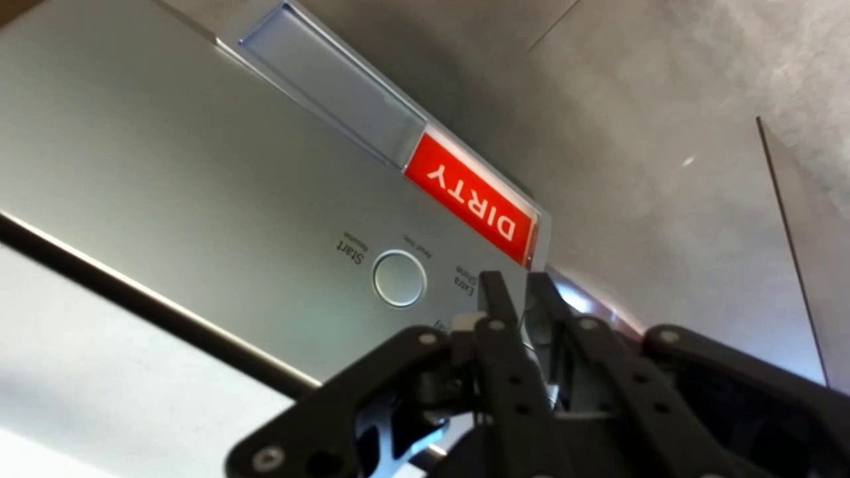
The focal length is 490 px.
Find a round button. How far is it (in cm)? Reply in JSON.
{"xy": [399, 278], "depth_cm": 18.7}
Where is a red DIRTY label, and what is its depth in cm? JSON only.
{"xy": [470, 194], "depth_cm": 24.0}
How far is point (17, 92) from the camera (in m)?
0.144
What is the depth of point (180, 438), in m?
0.138
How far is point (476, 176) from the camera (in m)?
0.247
